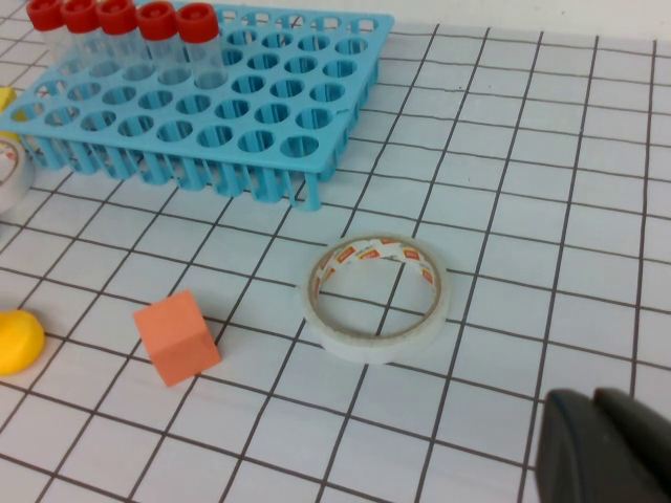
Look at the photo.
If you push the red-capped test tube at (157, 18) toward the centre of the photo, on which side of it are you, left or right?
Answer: Left.
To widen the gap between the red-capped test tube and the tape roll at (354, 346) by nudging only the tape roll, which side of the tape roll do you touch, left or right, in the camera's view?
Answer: Left.
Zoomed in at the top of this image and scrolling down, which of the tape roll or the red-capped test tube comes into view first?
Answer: The red-capped test tube.
